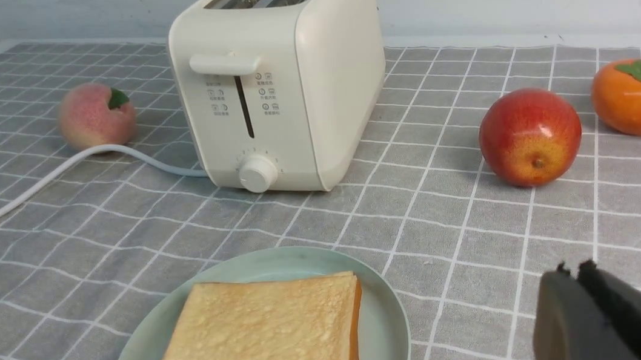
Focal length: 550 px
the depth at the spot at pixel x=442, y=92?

64.9 cm

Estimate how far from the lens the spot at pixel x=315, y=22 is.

42.5 cm

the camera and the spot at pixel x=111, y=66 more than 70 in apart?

No

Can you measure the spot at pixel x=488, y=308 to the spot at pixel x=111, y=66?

74.0 cm

